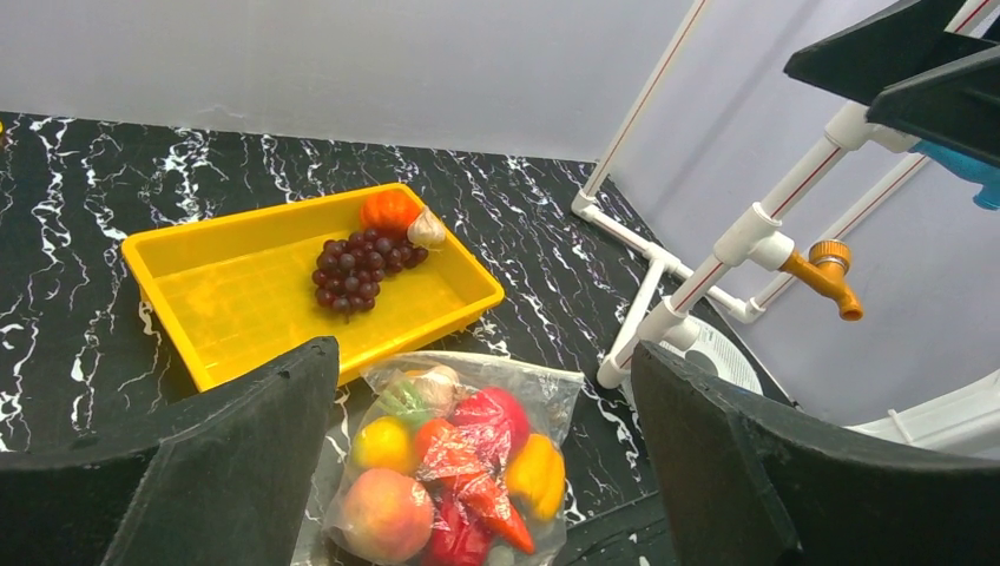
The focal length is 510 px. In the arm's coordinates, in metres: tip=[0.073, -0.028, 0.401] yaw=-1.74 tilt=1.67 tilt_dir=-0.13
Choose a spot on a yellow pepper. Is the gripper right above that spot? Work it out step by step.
Yellow pepper: at (535, 471)
Where the gripper would land: below the image
Gap right in the image ≈ 0.177 m
Gap up in the image ≈ 0.137 m
Image right, in the arm's axes = (cos(yaw), sin(yaw)) = (cos(-1.74), sin(-1.74)) = (-0.168, -0.986)
Image up, in the arm's axes = (-sin(yaw), cos(yaw)) = (0.986, -0.168)
Move = gap right × image right + gap up × image up = 0.177 × (-0.168, -0.986) + 0.137 × (0.986, -0.168) = (0.105, -0.198) m
New position = tip + move = (0.073, -0.028) + (0.105, -0.198) = (0.178, -0.226) m
Length of the move = √(0.105² + (-0.198)²) = 0.224 m
Lined up (within 0.02 m)? 0.224 ≥ 0.02, so no
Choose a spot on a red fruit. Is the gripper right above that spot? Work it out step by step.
Red fruit: at (491, 419)
Where the gripper would land: below the image
Gap right in the image ≈ 0.120 m
Gap up in the image ≈ 0.169 m
Image right, in the arm's axes = (cos(yaw), sin(yaw)) = (cos(-1.74), sin(-1.74)) = (-0.168, -0.986)
Image up, in the arm's axes = (-sin(yaw), cos(yaw)) = (0.986, -0.168)
Move = gap right × image right + gap up × image up = 0.120 × (-0.168, -0.986) + 0.169 × (0.986, -0.168) = (0.146, -0.147) m
New position = tip + move = (0.073, -0.028) + (0.146, -0.147) = (0.219, -0.175) m
Length of the move = √(0.146² + (-0.147)²) = 0.207 m
Lined up (within 0.02 m)? 0.207 ≥ 0.02, so no
